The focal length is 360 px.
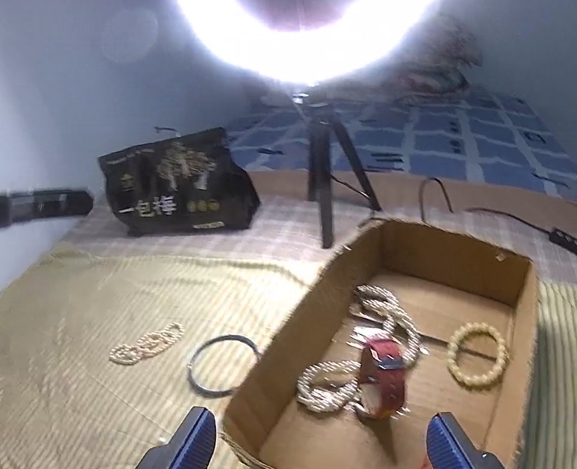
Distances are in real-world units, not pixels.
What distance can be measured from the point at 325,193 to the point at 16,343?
1.614 ft

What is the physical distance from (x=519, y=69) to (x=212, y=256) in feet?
5.048

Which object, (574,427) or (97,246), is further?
(97,246)

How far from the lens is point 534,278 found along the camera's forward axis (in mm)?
259

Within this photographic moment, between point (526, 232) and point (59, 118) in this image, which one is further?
point (59, 118)

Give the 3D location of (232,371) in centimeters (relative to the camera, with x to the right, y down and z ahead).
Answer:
(-5.3, 12.3, 30.9)

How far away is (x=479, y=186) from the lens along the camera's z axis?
537mm

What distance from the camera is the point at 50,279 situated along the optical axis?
0.514 m

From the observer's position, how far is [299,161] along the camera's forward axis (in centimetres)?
73.2

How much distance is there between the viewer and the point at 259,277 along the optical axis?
413 mm

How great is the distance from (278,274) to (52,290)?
37.6cm

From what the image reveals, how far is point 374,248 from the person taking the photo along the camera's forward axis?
1.211 ft

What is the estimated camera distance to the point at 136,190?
53.4 cm

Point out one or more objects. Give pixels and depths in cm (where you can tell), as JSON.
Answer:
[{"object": "cardboard box", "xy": [519, 285], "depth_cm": 29.5}, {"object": "small pearl bracelet", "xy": [146, 342]}, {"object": "dark ring", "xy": [221, 363]}, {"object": "pearl necklace", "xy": [341, 370]}, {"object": "yellow blanket", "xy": [81, 377], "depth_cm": 33.3}, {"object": "tripod", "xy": [326, 167], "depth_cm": 44.4}]

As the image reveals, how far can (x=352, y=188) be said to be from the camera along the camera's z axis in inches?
22.61

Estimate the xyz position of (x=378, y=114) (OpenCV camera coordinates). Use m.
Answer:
(0.253, -0.366, 1.003)

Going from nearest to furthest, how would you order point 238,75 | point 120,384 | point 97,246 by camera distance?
point 120,384
point 97,246
point 238,75

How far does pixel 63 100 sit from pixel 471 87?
1.107m
